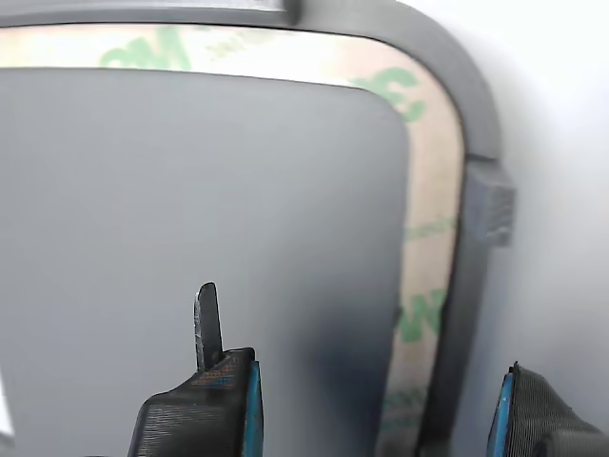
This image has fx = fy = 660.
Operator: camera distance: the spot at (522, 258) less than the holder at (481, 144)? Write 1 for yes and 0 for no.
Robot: 0
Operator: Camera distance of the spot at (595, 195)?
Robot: 171mm
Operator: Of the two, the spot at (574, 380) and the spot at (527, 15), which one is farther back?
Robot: the spot at (574, 380)
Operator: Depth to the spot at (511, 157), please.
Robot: 170mm
